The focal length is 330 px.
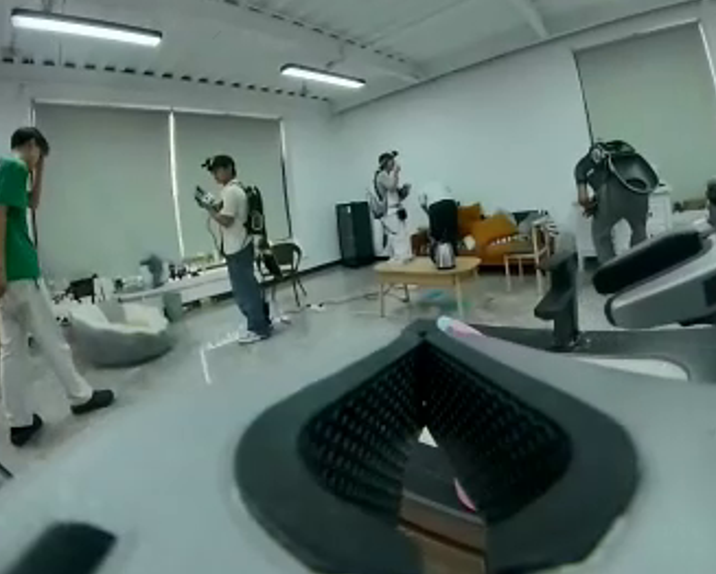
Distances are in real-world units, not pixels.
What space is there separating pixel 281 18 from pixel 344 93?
99.59 inches

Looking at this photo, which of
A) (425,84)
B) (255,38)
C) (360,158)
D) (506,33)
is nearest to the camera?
(255,38)

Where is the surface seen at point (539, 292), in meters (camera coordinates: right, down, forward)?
(1.719, 0.131, 2.957)

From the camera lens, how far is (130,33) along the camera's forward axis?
1.85 m

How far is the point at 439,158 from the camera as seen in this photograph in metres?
4.35

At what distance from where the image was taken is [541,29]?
8.085 ft

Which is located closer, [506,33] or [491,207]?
[506,33]

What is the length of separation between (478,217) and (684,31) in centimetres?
354.9

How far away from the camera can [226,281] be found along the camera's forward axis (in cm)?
453.4

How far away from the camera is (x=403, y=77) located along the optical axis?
12.286 ft

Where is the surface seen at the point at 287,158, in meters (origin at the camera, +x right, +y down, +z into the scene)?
(-1.171, -1.978, 5.013)

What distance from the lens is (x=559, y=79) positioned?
2.97 metres

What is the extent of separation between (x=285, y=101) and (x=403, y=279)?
12.453ft

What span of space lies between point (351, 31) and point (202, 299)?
147.73 inches

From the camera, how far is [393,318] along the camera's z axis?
3.12 meters

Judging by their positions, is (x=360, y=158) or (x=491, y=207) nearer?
(x=491, y=207)

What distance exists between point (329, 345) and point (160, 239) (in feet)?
9.29

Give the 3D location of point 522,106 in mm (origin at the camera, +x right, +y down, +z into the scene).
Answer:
(2065, -2192, 3379)

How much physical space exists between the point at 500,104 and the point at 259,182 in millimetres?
3762

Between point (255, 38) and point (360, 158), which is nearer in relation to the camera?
point (255, 38)

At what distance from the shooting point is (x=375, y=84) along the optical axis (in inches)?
172.90

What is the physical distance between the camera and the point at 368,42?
3092 mm

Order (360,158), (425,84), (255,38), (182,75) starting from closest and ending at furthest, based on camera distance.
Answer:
(255,38) < (182,75) < (425,84) < (360,158)
